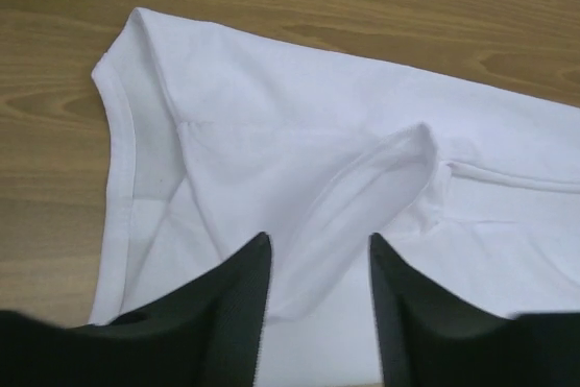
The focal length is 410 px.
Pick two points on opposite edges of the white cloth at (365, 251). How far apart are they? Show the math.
Actual span: about 24.6 cm
Endpoints: (336, 385), (406, 67)
Span in the image = sqrt((406 - 336)^2 + (385 - 67)^2) = 326 px
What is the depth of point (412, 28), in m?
0.359
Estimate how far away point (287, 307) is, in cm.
25.2
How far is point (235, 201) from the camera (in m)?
0.259
